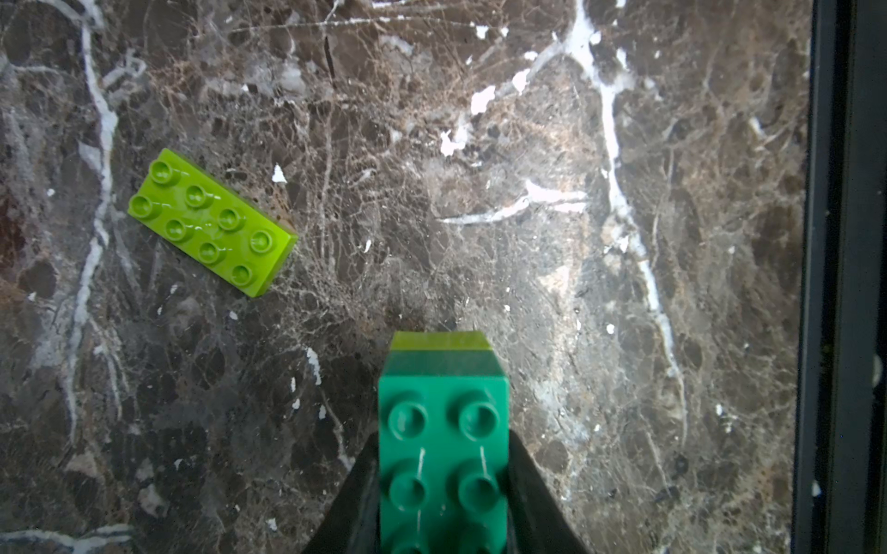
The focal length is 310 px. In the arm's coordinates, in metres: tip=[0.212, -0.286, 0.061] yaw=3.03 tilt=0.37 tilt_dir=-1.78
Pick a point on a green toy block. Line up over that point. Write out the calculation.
Green toy block: at (183, 204)
Going straight down, the gripper lands at: (436, 445)
Error right in the picture ≈ -0.108 m
Error up in the picture ≈ 0.071 m
Picture right, in the arm's axes = (cos(yaw), sin(yaw)) = (cos(3.03), sin(3.03)) = (-0.994, 0.111)
Picture up, in the arm's axes = (-sin(yaw), cos(yaw)) = (-0.111, -0.994)
Move = error right × picture right + error up × picture up = -0.108 × (-0.994, 0.111) + 0.071 × (-0.111, -0.994) = (0.099, -0.083) m
Goal = tip + move = (0.212, -0.286) + (0.099, -0.083) = (0.311, -0.369) m
Length of the move = √(0.099² + (-0.083)²) = 0.129 m
Lined up before the move (within 0.02 m)? 0.129 ≥ 0.02, so no
